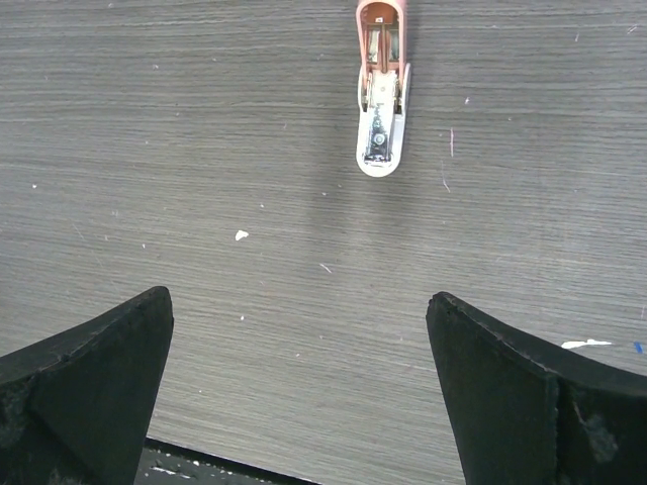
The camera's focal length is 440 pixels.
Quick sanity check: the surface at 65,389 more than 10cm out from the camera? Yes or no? No.
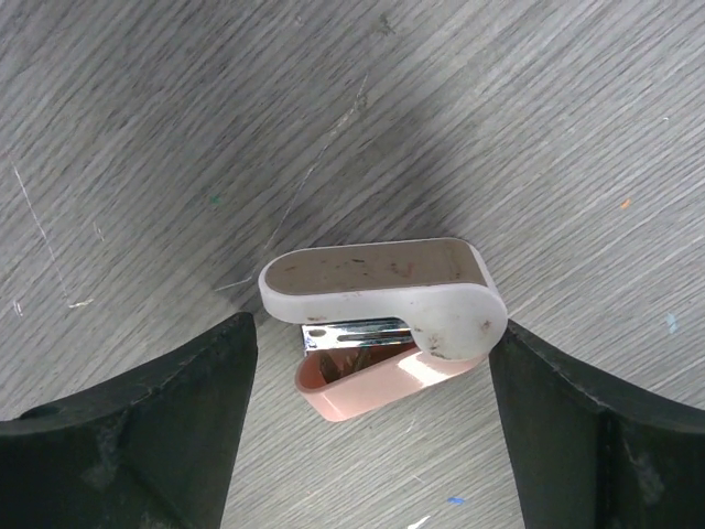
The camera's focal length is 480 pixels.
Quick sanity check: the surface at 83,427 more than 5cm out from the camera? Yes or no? Yes.
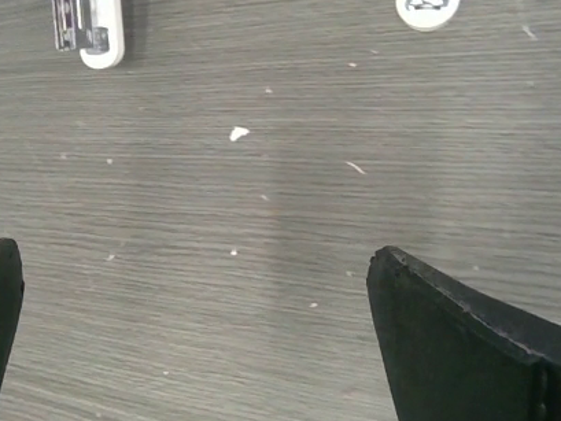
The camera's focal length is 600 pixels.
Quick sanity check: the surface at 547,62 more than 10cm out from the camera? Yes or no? Yes.
